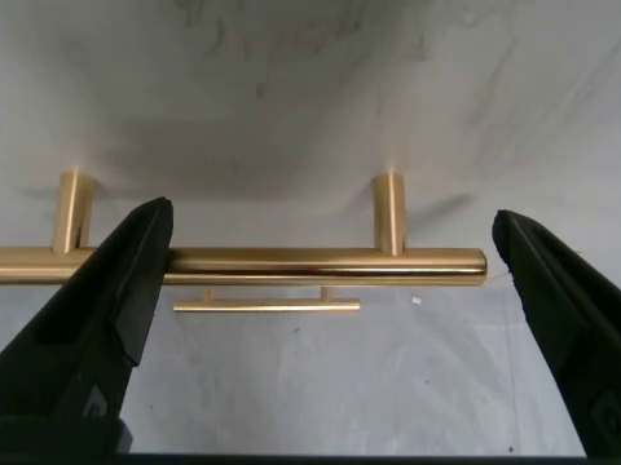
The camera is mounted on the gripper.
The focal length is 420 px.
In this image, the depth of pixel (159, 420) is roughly 49.0 centimetres.
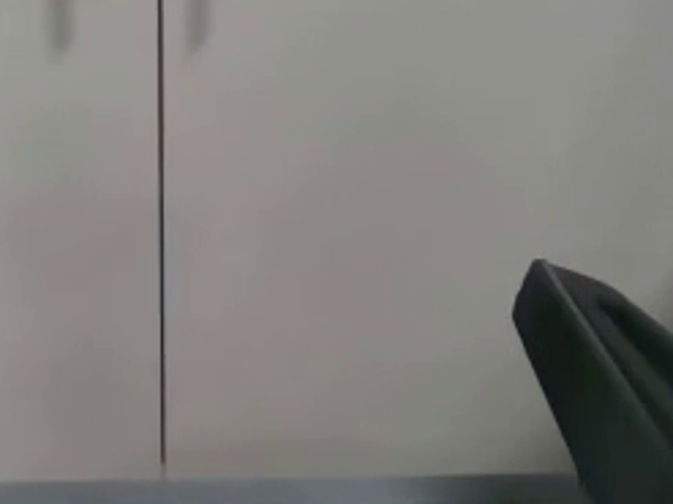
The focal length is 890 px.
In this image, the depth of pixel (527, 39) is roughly 59.2 centimetres.
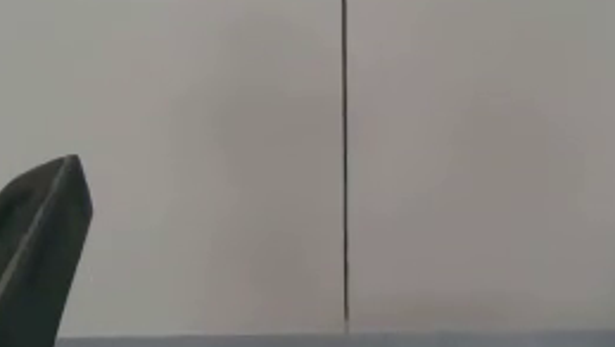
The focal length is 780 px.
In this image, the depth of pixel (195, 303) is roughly 76.8 centimetres.
